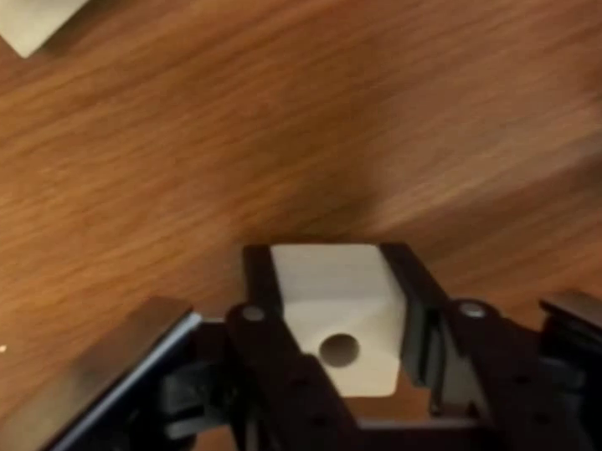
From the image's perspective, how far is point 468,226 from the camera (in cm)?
18.9

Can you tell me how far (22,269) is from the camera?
0.183 m

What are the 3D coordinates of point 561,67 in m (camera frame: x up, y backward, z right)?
(0.042, -0.171, 0.068)

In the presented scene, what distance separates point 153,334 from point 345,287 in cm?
4.8

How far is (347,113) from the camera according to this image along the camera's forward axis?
17.0 cm

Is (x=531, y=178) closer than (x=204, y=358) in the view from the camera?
No

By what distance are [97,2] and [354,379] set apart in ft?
0.370

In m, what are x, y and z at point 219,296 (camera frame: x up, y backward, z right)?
(-0.023, -0.193, -0.026)

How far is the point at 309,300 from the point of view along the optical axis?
131 millimetres

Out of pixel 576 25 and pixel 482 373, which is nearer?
pixel 482 373

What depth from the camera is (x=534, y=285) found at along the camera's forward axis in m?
0.201

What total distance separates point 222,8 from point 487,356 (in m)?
0.103

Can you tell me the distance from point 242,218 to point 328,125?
1.46 inches

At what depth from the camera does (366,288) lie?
146 millimetres

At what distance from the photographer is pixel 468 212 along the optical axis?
18.8 cm

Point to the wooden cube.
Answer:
(337, 302)

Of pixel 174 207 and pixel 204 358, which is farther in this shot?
pixel 174 207

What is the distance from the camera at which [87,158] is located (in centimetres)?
16.9
